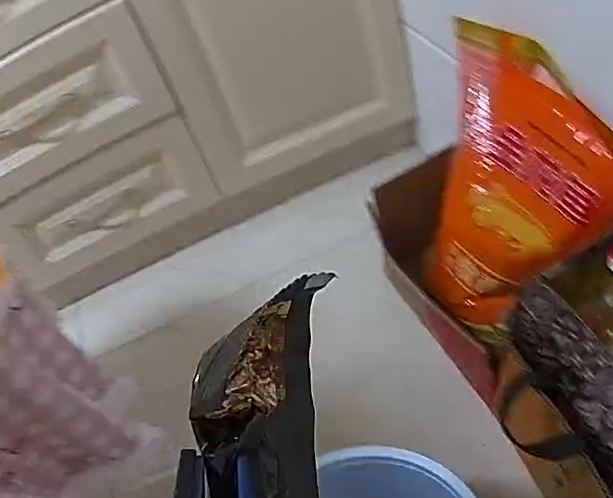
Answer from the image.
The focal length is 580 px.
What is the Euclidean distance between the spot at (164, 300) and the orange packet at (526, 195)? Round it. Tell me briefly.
Best guess: 69 centimetres.
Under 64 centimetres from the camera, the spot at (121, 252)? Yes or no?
no
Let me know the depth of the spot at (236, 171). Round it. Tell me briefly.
The depth is 106 centimetres.
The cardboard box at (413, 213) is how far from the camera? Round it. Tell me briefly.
The camera is 91 centimetres from the cardboard box at (413, 213).
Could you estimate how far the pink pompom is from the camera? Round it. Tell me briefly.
I can't find the pink pompom in this picture.
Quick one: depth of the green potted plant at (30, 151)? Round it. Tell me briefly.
The camera can't see the green potted plant from here.
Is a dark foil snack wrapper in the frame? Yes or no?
yes
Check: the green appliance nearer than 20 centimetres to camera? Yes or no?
There isn't a green appliance in this view.
